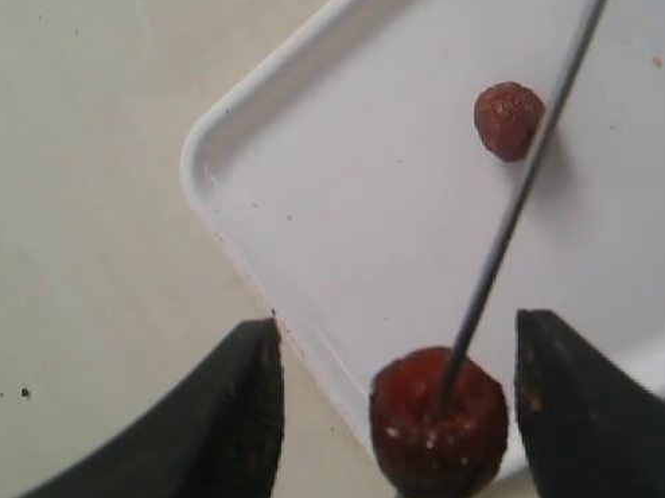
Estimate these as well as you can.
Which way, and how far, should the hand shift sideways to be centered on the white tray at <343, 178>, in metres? left: 0.017 meters
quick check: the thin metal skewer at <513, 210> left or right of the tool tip right
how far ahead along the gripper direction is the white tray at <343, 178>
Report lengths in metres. ~0.158 meters
